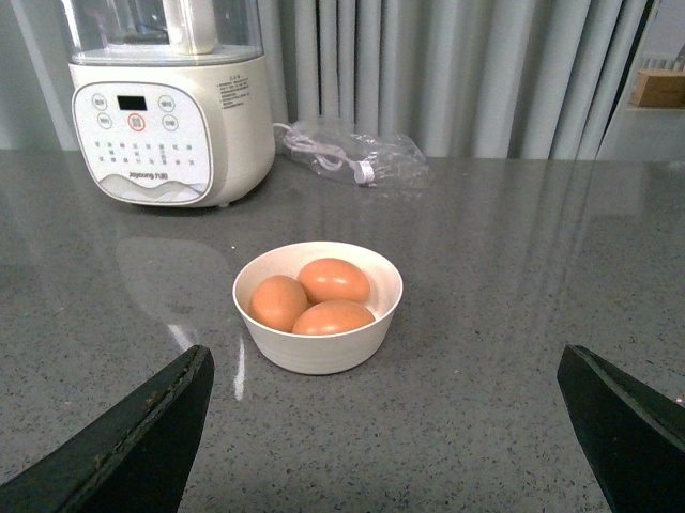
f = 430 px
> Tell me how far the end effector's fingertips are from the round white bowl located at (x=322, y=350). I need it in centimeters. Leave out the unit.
17.0
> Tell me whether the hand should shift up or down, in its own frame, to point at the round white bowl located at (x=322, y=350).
down
